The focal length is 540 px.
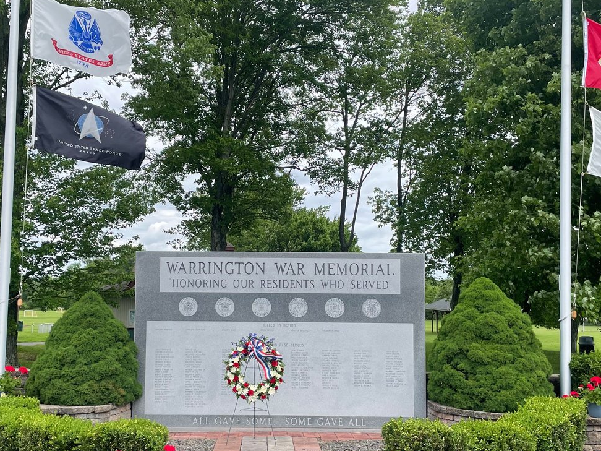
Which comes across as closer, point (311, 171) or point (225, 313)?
point (225, 313)

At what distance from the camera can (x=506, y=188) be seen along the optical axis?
13.0 m

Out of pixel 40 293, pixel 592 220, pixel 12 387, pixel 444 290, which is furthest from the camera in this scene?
pixel 444 290

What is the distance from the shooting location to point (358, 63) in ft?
69.8

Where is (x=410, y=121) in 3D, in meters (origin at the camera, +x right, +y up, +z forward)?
(4.36, 4.11, 22.35)

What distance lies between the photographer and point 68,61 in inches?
315

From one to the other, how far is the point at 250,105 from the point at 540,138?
11154mm

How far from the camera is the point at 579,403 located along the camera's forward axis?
6.95 metres

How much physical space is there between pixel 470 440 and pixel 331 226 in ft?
108

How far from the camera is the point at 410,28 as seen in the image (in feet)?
71.1

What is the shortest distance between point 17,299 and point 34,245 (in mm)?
4562

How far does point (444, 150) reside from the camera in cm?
2051

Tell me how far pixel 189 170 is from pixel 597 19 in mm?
12480

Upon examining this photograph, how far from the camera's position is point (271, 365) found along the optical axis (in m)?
7.98

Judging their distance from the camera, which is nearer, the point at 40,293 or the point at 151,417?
the point at 151,417

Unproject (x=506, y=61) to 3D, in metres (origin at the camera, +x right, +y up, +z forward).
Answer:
(4.64, 3.68, 12.85)

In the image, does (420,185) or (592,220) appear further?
(420,185)

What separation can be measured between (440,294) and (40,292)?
997 inches

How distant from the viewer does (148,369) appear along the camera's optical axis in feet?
28.0

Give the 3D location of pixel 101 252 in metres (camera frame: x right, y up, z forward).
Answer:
(-4.95, -0.68, 13.29)

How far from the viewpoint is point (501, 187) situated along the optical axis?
507 inches

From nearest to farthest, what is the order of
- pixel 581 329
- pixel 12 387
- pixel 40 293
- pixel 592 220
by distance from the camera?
1. pixel 12 387
2. pixel 592 220
3. pixel 40 293
4. pixel 581 329

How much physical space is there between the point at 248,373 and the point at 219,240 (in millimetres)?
11091
